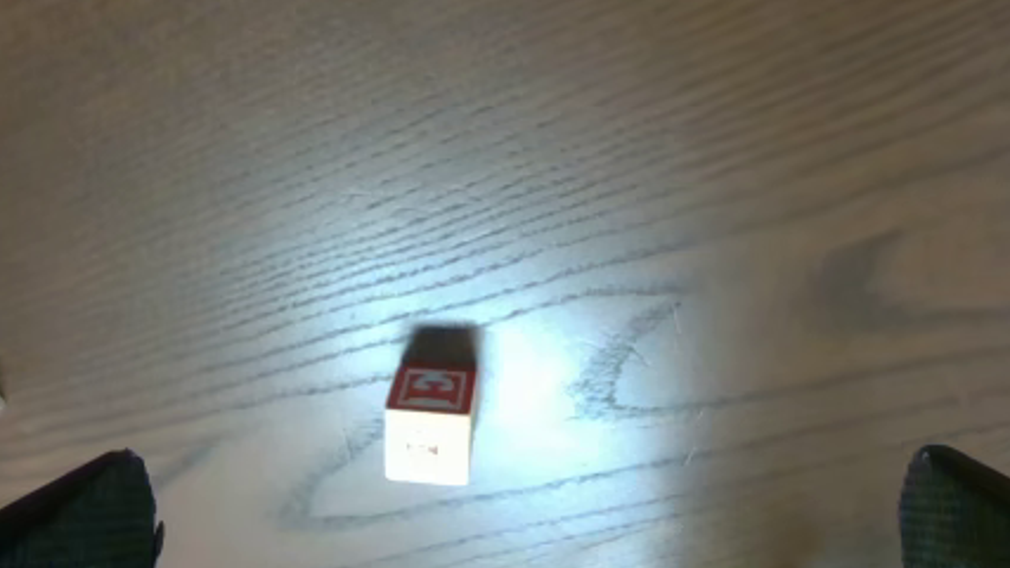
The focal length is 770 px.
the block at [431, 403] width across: 3.0 cm
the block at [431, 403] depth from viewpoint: 26.8 cm
